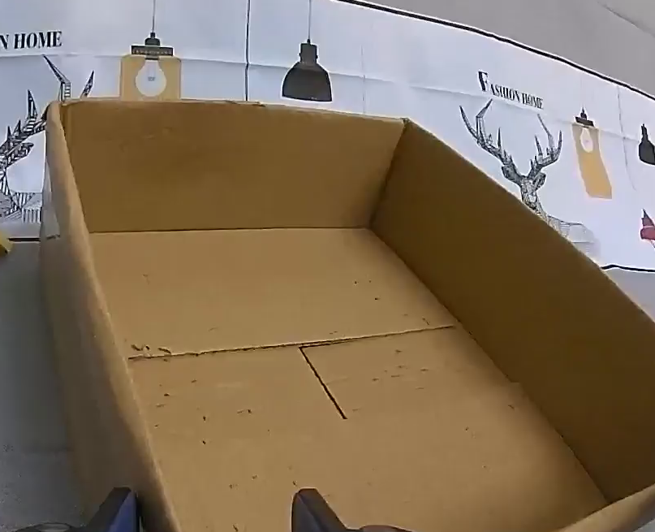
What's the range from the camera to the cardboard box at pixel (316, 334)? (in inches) 14.8 in
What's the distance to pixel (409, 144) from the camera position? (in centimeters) 47.5 cm
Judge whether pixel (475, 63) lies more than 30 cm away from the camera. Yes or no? Yes
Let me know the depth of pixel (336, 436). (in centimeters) 30.6 cm
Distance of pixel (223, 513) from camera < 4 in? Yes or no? No
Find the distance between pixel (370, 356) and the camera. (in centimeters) 37.5 cm
